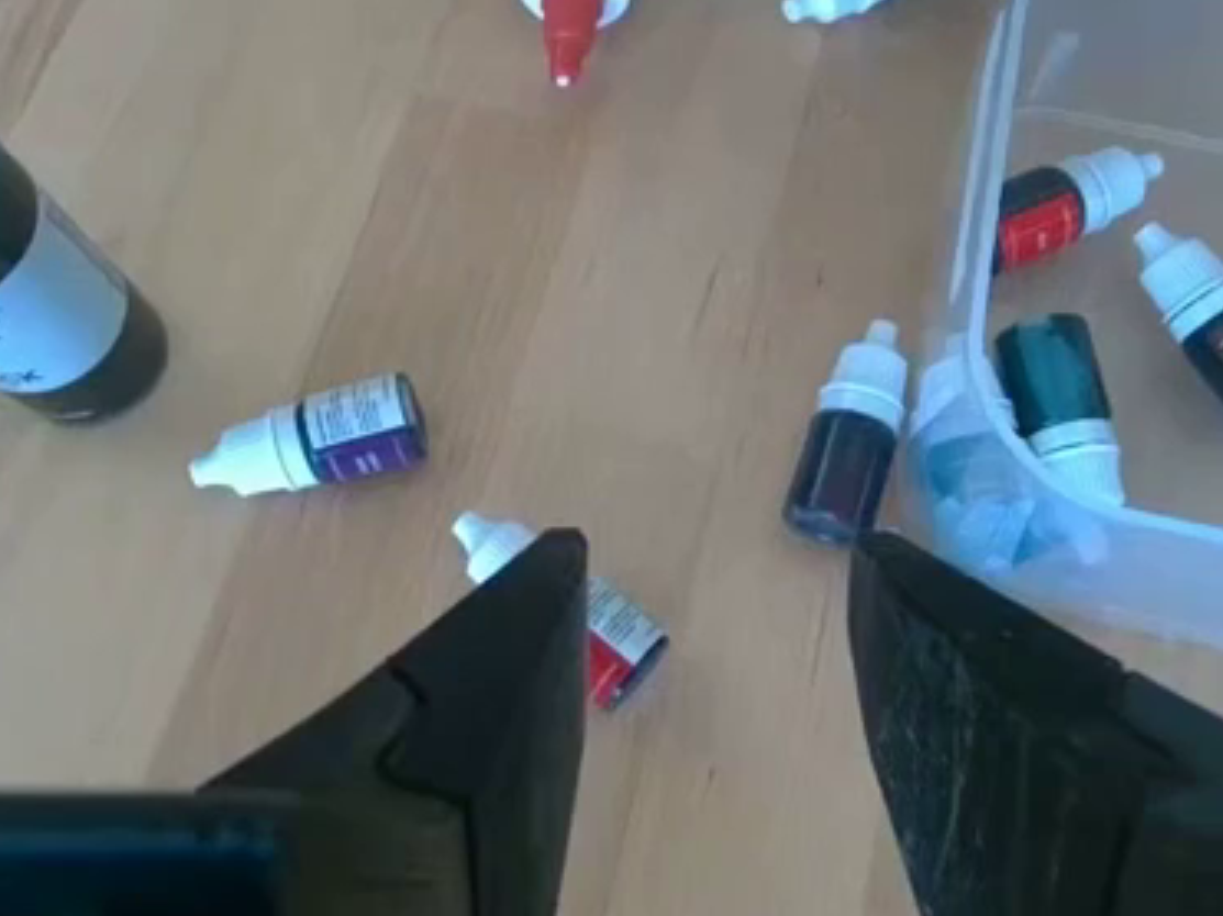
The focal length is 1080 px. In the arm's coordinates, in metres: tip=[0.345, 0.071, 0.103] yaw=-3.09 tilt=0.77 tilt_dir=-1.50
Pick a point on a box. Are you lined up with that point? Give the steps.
Box: pixel (1211, 317)
Where the gripper would land if it went straight down: (674, 754)
Gap right in the image ≈ 0.113 m
Gap up in the image ≈ 0.085 m
Image right, in the arm's axes = (cos(yaw), sin(yaw)) = (cos(-3.09), sin(-3.09)) = (-0.999, -0.052)
Image up, in the arm's axes = (-sin(yaw), cos(yaw)) = (0.052, -0.999)
Move = gap right × image right + gap up × image up = 0.113 × (-0.999, -0.052) + 0.085 × (0.052, -0.999) = (-0.108, -0.091) m
Target = tip + move = (0.345, 0.071) + (-0.108, -0.091) = (0.237, -0.020) m
Distance to move = √((-0.108)² + (-0.091)²) = 0.141 m
Lined up (within 0.02 m)? 0.141 ≥ 0.02, so no
